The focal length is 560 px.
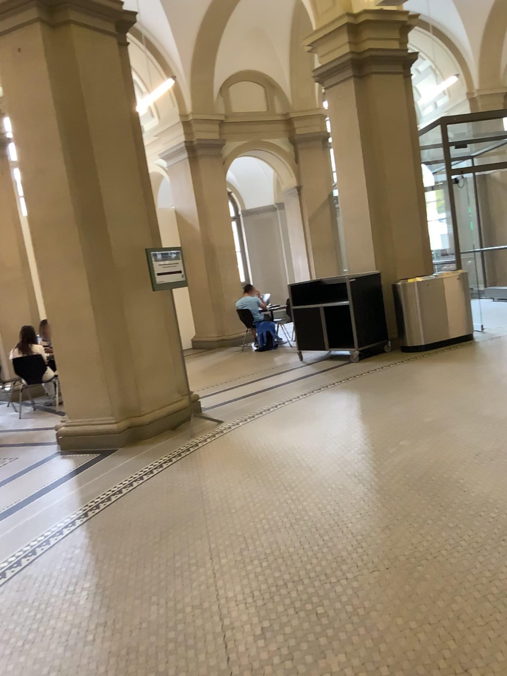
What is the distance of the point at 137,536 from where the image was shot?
335 cm

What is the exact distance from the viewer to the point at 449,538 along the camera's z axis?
2.76 metres

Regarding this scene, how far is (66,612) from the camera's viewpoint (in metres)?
2.67

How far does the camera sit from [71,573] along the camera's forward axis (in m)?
3.04

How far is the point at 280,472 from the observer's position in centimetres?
404

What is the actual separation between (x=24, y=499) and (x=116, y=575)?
5.39ft

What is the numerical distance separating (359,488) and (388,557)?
2.80ft

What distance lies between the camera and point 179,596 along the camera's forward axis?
2.64m

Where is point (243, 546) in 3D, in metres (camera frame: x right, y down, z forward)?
(-0.06, 1.13, 3.02)

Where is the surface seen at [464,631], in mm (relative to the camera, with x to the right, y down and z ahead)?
(788, 1106, 2115)

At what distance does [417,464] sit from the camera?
12.3 feet

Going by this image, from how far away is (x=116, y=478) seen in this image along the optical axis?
4.39 meters

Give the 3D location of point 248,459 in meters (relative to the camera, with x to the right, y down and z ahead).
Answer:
(-0.05, 0.97, 4.43)

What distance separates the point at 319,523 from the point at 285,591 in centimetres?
66

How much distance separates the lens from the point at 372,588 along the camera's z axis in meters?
2.46
